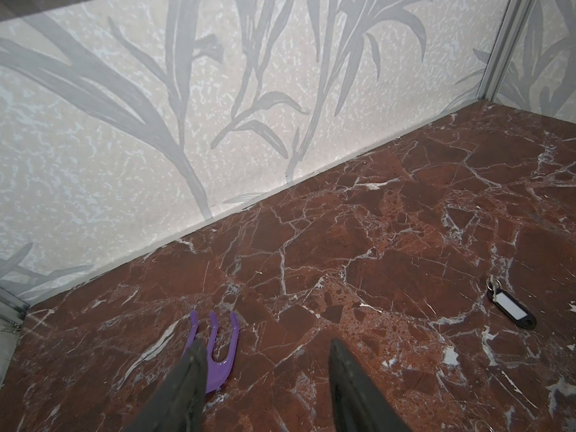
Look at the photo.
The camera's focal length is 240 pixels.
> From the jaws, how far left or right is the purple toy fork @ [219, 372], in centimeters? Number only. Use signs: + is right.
-5.7
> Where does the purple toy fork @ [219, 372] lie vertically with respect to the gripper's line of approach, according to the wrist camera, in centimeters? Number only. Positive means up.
-20.7
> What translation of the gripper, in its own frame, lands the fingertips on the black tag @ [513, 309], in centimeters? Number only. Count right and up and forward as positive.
+29.6, -13.4, +14.5
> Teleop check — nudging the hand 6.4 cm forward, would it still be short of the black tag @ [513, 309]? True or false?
True.
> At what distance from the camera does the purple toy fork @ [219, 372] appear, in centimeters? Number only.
29.8
